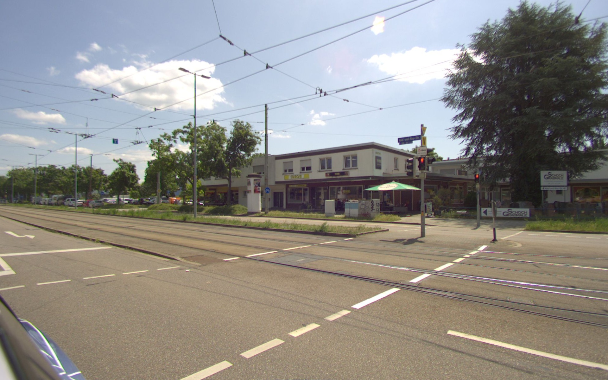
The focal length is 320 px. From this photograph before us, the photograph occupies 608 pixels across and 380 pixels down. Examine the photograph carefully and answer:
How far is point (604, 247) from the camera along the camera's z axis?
10059 millimetres

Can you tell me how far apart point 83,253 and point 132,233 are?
19.7 ft

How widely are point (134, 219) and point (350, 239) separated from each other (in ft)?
66.4

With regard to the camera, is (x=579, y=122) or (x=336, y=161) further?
(x=336, y=161)

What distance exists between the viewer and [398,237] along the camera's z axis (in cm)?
1228

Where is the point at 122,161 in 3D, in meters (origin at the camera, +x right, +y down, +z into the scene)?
(-34.79, -5.27, 62.20)

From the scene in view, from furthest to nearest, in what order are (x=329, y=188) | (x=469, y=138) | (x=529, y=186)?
1. (x=329, y=188)
2. (x=469, y=138)
3. (x=529, y=186)

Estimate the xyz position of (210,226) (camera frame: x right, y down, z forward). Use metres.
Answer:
(-5.14, 2.12, 18.25)

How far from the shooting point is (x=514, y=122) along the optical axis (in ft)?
91.1

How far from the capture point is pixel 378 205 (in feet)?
80.8

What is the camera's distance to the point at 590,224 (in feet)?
55.9

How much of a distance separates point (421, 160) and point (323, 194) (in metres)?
13.8

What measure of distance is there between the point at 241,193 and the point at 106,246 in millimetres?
37401

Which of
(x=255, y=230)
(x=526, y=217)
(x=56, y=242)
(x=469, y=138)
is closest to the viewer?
(x=56, y=242)

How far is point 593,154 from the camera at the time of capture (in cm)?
2710

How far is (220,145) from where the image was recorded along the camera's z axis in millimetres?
36838

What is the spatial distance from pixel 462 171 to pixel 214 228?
3056cm

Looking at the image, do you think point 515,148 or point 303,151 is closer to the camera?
point 515,148

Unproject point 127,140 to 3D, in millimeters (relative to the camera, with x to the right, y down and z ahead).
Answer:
(-11940, -3246, 21906)

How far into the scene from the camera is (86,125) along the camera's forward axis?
20.5 meters

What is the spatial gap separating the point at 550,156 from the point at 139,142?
3301 centimetres

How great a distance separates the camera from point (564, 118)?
2350 centimetres

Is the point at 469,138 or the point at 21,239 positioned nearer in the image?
the point at 21,239
